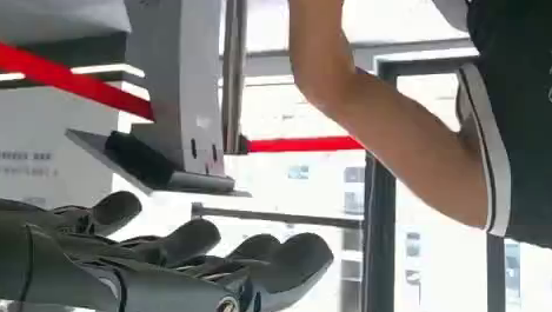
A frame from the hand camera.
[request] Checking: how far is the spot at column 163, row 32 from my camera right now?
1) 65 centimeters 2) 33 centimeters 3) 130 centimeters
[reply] 3
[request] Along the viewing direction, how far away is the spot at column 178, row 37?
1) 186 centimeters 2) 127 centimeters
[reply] 2
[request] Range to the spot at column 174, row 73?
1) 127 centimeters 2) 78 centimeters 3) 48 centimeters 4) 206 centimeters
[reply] 1
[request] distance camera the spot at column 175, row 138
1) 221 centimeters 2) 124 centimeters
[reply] 2
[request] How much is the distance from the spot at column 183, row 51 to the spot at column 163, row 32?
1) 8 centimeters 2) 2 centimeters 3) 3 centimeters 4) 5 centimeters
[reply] 1
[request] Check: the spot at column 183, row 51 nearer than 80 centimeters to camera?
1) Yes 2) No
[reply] 2
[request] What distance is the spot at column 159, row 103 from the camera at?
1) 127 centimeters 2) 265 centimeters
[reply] 1
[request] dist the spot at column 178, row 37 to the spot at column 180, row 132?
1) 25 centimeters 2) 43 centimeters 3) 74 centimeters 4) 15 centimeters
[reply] 1
